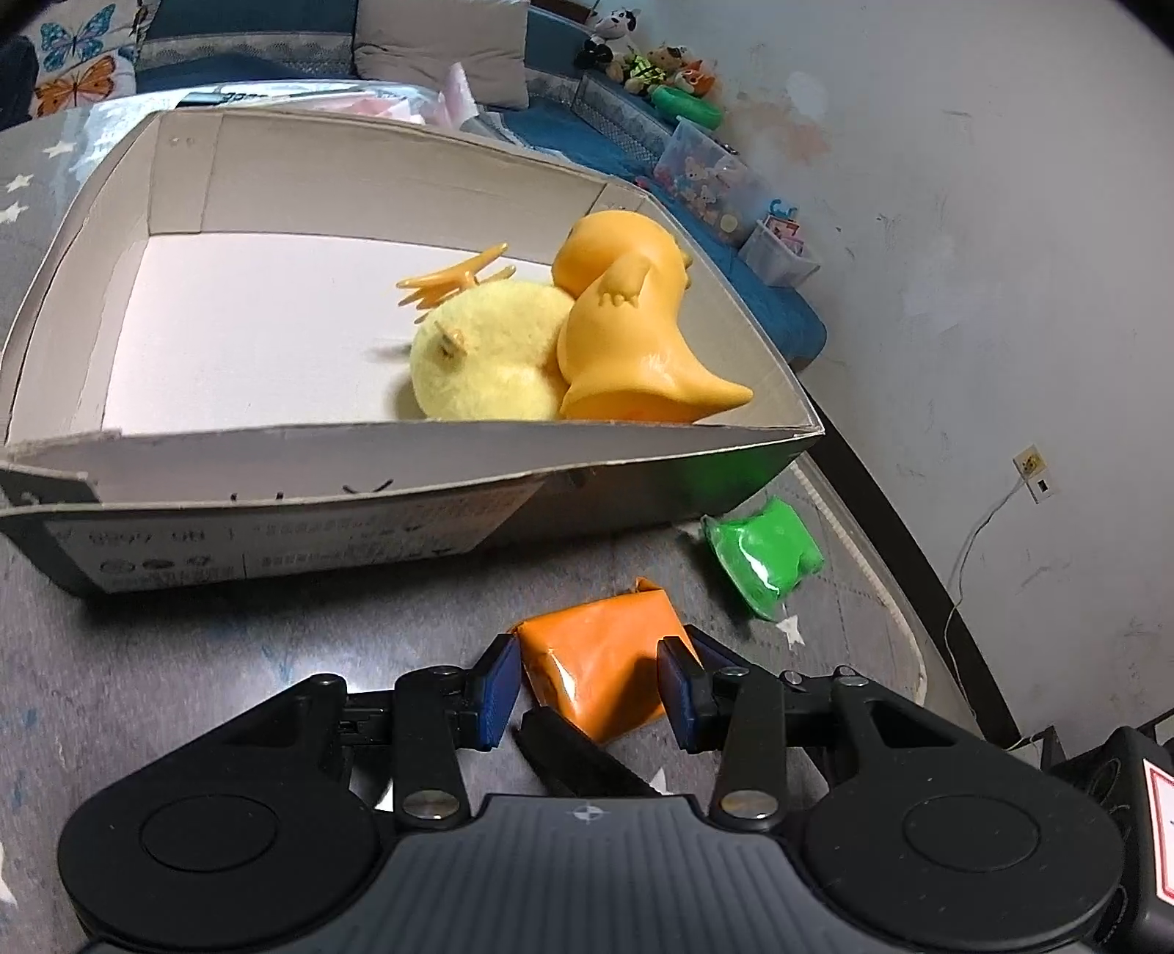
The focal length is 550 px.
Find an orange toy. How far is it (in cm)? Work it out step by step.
Pixel: (588, 657)
Edges: (588, 603), (634, 729)
Size in the image = sqrt((634 - 588)^2 + (729 - 603)^2) = 134 px
Actual size: about 4.0 cm
Distance from the camera = focal length * actual size / size in the image = 550 * 4.0 / 134 = 16.4 cm
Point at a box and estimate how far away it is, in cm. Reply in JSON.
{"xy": [698, 173], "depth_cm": 144.0}
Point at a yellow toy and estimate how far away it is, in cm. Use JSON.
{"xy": [483, 359], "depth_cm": 16.8}
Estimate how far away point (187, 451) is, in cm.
8.3
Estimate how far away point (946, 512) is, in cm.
154.0
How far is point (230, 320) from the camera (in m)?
0.176
